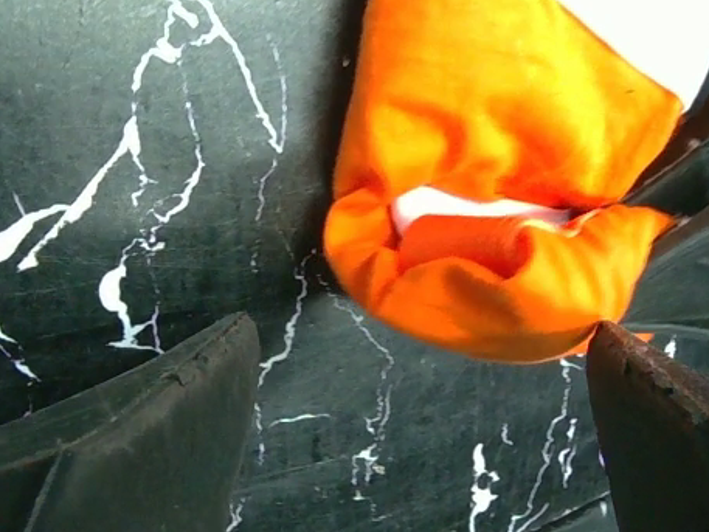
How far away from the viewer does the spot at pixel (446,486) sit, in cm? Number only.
21.4
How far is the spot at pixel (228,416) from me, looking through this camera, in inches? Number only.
5.3
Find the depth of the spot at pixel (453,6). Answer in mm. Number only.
146
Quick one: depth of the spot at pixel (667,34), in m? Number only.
0.163
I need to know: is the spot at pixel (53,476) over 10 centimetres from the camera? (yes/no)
no
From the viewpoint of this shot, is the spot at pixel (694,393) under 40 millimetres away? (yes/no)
no
